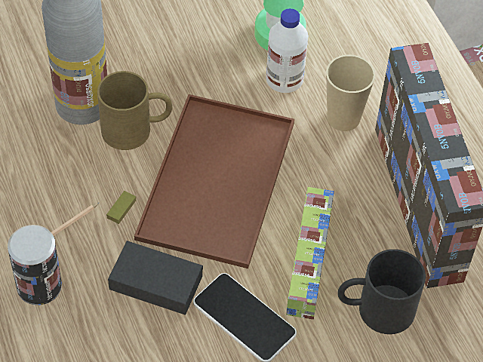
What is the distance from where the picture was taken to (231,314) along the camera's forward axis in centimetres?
188.6

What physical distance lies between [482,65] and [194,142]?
1.43 metres

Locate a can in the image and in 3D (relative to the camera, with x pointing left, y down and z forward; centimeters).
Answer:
(35,265), at (28.6, 11.7, 179.8)

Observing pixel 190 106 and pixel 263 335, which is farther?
pixel 190 106

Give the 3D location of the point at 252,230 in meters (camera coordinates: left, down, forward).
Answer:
(-0.017, 0.075, 1.976)

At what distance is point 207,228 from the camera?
77.74 inches

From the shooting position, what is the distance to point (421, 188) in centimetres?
187.7

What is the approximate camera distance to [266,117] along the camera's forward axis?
2099 millimetres

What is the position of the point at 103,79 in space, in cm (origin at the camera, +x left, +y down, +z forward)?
(21.4, -15.7, 200.8)

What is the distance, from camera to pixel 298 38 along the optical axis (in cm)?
204.3

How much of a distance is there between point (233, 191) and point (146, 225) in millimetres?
148

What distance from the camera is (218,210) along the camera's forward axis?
1995mm

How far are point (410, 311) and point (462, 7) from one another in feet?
4.89

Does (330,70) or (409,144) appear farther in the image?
(330,70)

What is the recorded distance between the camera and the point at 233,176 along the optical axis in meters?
2.03

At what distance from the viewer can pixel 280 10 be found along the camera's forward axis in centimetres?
210.3

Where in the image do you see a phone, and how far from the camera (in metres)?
(244,317), 1.883 metres

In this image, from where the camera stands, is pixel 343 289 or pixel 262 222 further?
pixel 262 222

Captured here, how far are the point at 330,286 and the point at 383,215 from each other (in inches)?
6.08
